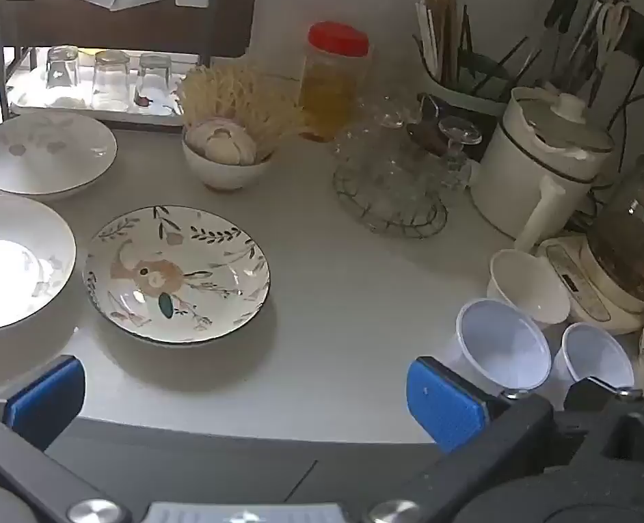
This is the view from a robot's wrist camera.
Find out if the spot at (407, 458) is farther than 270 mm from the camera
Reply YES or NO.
YES
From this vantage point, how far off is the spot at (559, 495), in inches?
About 2.5 in
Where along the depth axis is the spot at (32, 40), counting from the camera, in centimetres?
About 60.3 cm
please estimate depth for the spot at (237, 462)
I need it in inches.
About 16.3 in
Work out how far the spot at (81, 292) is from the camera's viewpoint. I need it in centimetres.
About 45.7 cm
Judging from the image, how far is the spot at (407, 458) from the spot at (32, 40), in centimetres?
About 71.1 cm
